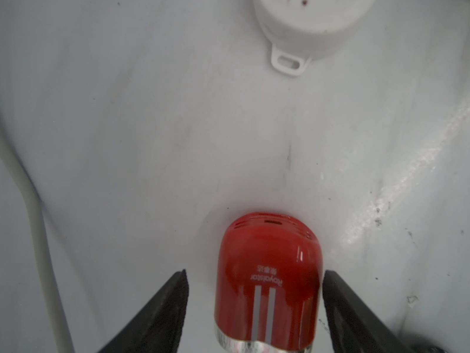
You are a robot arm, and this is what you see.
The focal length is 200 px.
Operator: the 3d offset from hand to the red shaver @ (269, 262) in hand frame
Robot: right 0.6 centimeters, up 1.4 centimeters, back 0.0 centimeters
